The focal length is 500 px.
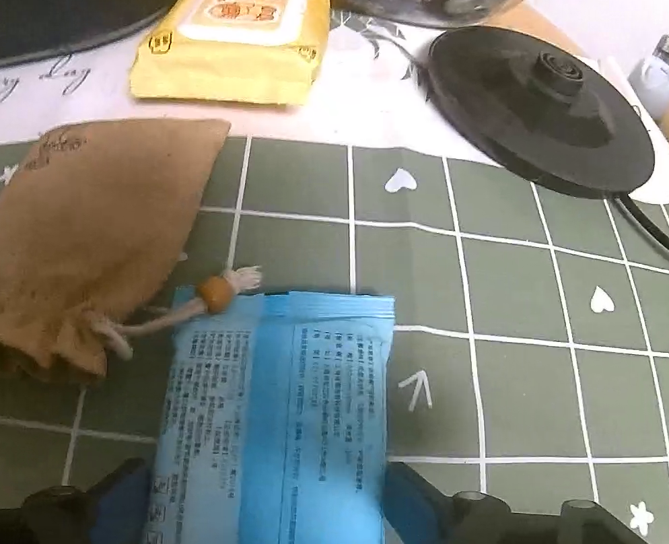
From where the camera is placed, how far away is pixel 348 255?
0.204 meters

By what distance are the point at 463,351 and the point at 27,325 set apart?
15.8cm

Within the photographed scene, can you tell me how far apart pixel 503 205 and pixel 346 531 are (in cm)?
17.1

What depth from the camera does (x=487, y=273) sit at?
209 millimetres

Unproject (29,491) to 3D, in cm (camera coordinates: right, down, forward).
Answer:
(-10.2, 7.2, 13.5)

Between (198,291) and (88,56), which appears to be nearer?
(198,291)

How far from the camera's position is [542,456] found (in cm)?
16.7

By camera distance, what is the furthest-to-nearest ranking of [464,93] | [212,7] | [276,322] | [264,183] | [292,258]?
[464,93]
[212,7]
[264,183]
[292,258]
[276,322]

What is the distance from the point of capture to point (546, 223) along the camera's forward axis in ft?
0.759

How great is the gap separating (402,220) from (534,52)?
0.597ft

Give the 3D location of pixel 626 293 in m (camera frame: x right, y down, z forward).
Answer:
(0.142, 0.005, 0.216)

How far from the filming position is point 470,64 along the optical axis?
0.279m

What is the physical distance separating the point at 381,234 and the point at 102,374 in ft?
0.406

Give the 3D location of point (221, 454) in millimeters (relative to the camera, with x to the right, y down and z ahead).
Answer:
(-30, 49, 127)

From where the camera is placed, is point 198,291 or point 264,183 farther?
point 264,183

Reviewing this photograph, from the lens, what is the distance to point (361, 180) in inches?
9.01

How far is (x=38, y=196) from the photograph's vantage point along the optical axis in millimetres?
181

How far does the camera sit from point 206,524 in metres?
0.115

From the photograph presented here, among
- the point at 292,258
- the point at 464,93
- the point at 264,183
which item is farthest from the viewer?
the point at 464,93

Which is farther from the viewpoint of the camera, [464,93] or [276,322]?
[464,93]

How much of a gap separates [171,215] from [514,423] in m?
0.151

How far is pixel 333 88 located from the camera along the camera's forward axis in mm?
266

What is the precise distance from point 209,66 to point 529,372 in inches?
7.67
